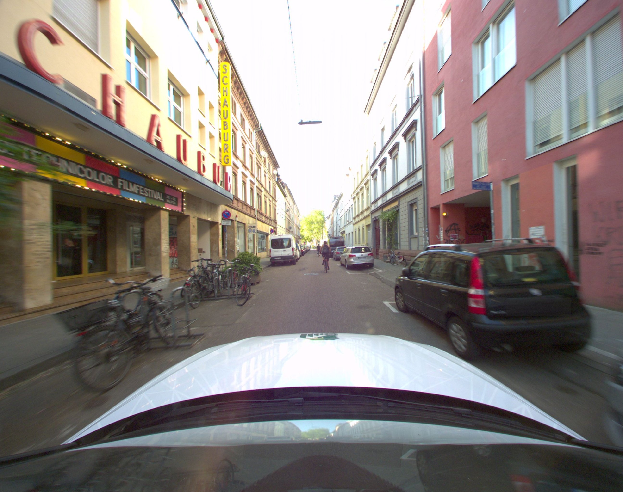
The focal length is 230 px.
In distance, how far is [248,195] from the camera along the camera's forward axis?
866 inches

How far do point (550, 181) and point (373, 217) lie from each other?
54.9 feet

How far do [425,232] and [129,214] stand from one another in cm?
1393

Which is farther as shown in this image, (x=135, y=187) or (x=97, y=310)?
(x=135, y=187)

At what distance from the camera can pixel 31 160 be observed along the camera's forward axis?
2206 millimetres

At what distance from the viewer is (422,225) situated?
40.7ft

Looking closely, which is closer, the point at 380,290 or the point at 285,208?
the point at 380,290

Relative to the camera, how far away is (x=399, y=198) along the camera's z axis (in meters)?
15.6

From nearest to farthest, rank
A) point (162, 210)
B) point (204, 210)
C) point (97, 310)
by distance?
point (97, 310)
point (162, 210)
point (204, 210)

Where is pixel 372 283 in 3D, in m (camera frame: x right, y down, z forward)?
(2.22, 1.53, 9.21)

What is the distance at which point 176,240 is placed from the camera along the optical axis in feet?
42.9

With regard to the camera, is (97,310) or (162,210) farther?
(162,210)

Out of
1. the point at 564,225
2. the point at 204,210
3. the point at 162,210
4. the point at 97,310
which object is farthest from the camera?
the point at 204,210

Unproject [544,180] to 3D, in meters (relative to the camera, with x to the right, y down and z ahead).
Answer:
(5.69, -1.57, 5.80)

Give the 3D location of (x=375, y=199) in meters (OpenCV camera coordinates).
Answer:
(5.49, -4.09, 21.51)

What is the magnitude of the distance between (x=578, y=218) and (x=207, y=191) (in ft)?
41.3

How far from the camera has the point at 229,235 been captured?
1785cm

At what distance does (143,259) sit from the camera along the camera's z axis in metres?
11.2

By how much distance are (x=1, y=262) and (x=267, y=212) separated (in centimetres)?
2491

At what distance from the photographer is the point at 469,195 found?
8.98 metres

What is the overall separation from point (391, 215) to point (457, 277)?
44.9 feet

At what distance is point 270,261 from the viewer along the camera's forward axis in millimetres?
22375

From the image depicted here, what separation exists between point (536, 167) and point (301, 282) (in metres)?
8.00
